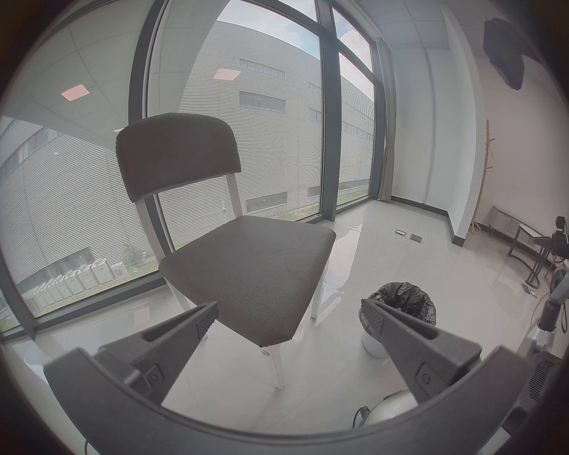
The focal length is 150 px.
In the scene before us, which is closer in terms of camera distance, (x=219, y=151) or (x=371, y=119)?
(x=219, y=151)

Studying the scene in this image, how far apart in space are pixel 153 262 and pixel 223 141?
2.756 ft

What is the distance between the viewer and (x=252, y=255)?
13.35 inches

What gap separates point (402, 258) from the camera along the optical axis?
0.990m

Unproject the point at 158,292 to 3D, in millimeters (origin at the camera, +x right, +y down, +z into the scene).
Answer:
(-736, 369, 698)

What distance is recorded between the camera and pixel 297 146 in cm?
122.4

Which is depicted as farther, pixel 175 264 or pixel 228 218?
pixel 228 218

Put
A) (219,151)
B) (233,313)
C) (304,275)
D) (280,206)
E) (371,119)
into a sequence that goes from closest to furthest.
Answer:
(233,313)
(304,275)
(219,151)
(280,206)
(371,119)

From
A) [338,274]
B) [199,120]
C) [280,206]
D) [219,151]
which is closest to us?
[199,120]

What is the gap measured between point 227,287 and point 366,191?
276.2cm

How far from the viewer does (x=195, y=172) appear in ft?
1.271

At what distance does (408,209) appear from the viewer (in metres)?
2.052

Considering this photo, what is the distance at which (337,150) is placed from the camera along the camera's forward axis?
1.329 m

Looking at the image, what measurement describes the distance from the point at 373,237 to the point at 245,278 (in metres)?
1.350

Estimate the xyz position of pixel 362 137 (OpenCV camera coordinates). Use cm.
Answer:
(113.1, -132.6, 187.9)

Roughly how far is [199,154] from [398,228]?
1.862 metres

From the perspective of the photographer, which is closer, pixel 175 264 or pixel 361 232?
pixel 175 264

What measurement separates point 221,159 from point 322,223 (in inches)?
50.37

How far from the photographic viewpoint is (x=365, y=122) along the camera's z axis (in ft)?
5.954

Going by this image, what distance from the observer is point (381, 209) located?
2.026 meters

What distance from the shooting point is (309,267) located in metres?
0.302

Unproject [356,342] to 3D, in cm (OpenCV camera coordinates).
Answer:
(29.6, 46.9, 50.9)

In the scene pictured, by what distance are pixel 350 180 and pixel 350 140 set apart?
545mm
